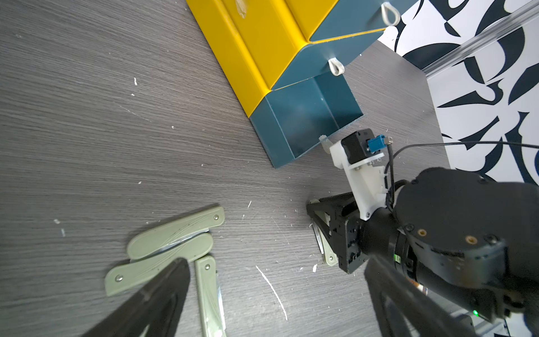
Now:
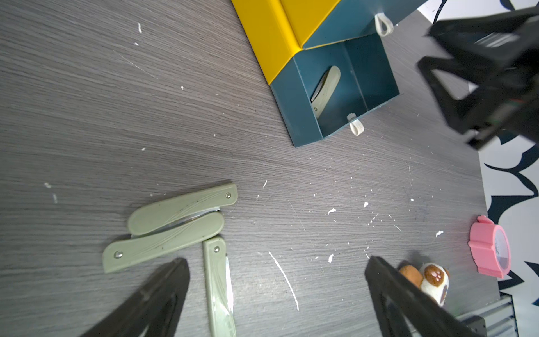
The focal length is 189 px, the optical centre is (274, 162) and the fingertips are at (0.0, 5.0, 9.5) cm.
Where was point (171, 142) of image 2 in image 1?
[164, 174]
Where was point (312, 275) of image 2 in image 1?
[298, 285]
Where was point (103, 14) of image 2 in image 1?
[104, 73]
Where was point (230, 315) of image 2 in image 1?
[222, 328]
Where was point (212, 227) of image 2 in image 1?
[202, 247]
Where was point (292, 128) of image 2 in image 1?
[270, 153]
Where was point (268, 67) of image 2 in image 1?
[246, 104]
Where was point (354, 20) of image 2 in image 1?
[312, 64]
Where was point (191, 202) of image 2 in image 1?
[183, 226]
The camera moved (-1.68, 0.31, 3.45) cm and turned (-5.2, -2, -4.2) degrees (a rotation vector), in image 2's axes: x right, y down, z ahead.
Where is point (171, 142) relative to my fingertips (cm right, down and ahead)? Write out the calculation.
In image 1: (164, 174)
Lens distortion: small
Without the rotation = (164, 174) rotated by (5.2, 2, 4.2) degrees = (173, 149)
Shift in y = 149 - 142 = 7 px, too small to triangulate
Depth by eye ≈ 19.3 cm
Right of the camera ≈ -10.6 cm
Down from the camera ≈ -1.9 cm
Offset = (right, down, depth) - fingertips = (-10.6, -1.9, 19.3) - (0.0, 5.0, 9.5) = (-10.6, -6.9, 9.8) cm
Between the fingers? no
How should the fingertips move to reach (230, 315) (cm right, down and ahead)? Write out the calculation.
In image 1: (222, 328)
Lens distortion: small
Without the rotation = (222, 328) rotated by (5.2, 2, 4.2) degrees = (222, 295)
Shift in y = 295 - 315 = -20 px
Pixels from centre = 295 - 162 = 133 px
Depth = (focal length * move down - pixels from centre * move ahead) / shift = (189 * 0.31 - 133 * 3.45) / (-20) = (58.59 - 458.85) / (-20) = -400.26 / (-20) = 20.0 cm
Right of the camera ≈ -4.6 cm
Down from the camera ≈ 15.2 cm
Offset = (right, down, depth) - fingertips = (-4.6, 15.2, 20.0) - (0.0, 5.0, 9.5) = (-4.6, 10.2, 10.5) cm
Between the fingers? no
